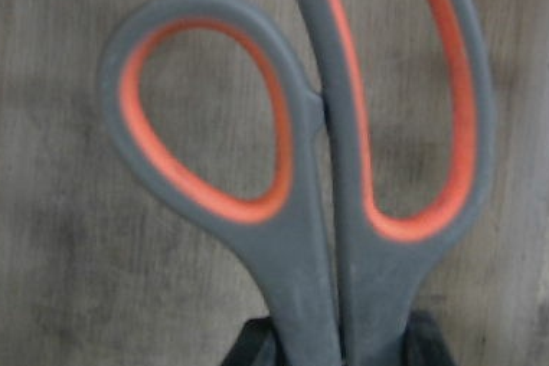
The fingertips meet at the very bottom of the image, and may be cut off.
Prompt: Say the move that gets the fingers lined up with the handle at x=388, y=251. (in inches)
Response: Right by 0.4 inches / up by 1.3 inches

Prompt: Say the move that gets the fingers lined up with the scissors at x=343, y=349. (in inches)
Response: Right by 0.0 inches / up by 0.4 inches

